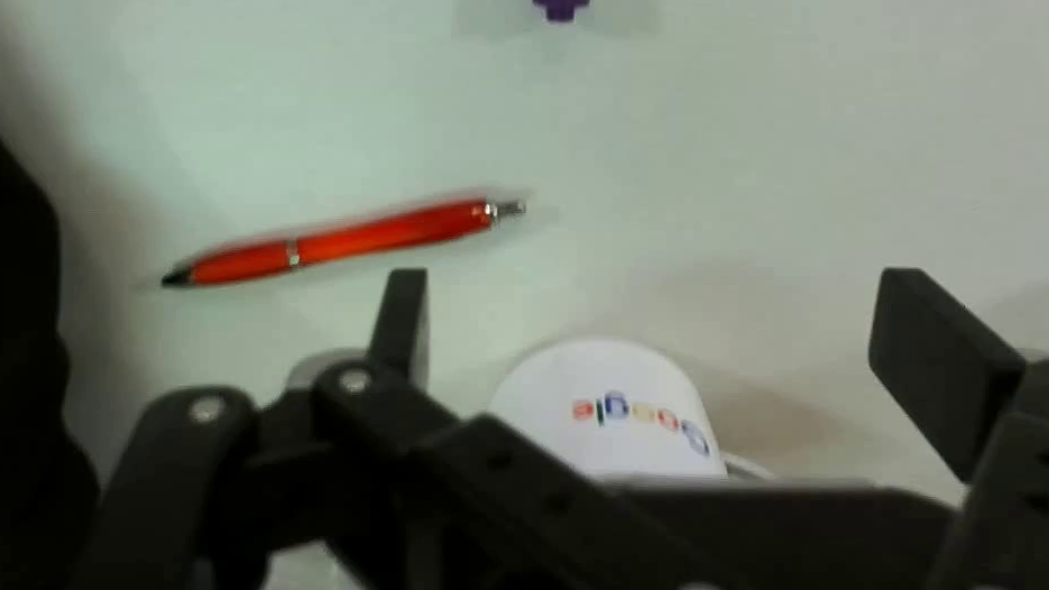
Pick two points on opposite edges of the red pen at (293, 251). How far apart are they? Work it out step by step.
Actual size ≈ 13.6 cm
Edge pixels: (162, 278), (524, 206)
Apparent size = √((524 − 162)² + (278 − 206)²) = 369 px
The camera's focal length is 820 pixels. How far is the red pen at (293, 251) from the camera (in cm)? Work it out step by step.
Distance from the camera = focal length × actual size ÷ apparent size = 820 × 13.6 ÷ 369 = 30.2 cm
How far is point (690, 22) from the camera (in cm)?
27.0
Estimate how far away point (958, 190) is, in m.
0.292
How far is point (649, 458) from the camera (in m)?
0.251
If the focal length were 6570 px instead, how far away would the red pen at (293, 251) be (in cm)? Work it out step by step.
Distance from the camera = focal length × actual size ÷ apparent size = 6570 × 13.6 ÷ 369 = 242.1 cm
